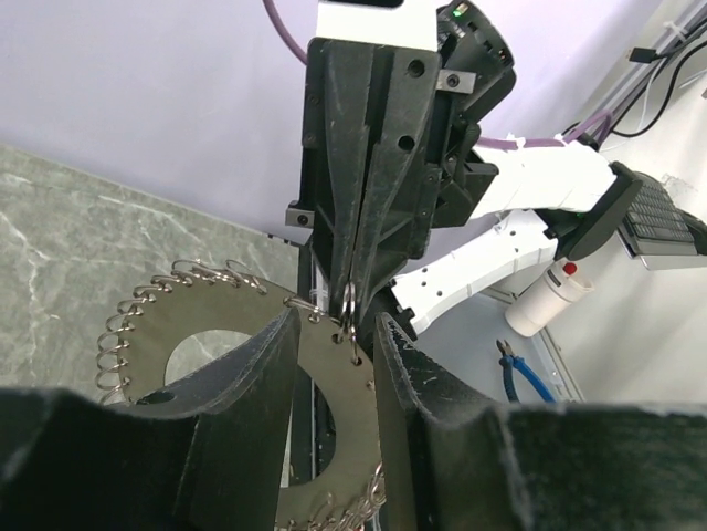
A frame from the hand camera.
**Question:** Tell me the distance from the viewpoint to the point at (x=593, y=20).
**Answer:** around 62.1 centimeters

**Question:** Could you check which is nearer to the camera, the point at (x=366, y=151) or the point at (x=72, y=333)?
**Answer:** the point at (x=366, y=151)

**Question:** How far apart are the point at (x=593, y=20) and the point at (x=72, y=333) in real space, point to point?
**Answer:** around 79.7 centimeters

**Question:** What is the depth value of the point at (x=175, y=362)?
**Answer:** around 49.6 centimeters

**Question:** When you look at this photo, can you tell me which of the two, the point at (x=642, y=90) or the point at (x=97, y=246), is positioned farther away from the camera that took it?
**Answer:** the point at (x=642, y=90)

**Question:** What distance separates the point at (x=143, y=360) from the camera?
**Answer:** around 16.9 centimeters

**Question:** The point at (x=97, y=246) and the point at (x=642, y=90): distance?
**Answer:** around 84.0 centimeters

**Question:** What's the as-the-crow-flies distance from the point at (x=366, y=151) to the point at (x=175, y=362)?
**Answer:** around 40.6 centimeters

